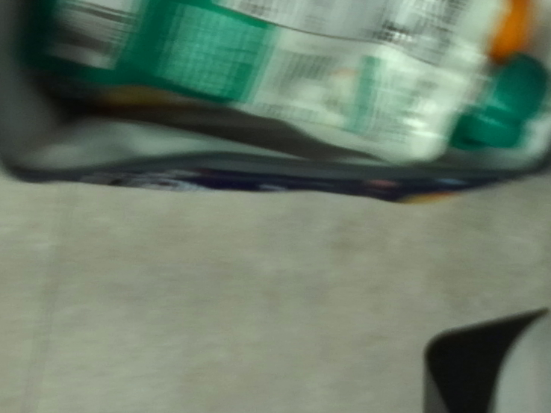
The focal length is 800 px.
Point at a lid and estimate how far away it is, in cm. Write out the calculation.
Pixel: (515, 93)
Opposite edges: (475, 149), (541, 64)
Size in the image = sqrt((541 - 475)^2 + (149 - 64)^2) = 108 px
Real size: about 3.4 cm
Distance from the camera = focal length * real size / size in the image = 800 * 3.4 / 108 = 25.2 cm
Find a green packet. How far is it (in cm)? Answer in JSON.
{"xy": [261, 4], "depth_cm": 23.1}
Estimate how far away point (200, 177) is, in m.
0.237
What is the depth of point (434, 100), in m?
0.259
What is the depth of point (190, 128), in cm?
25.3
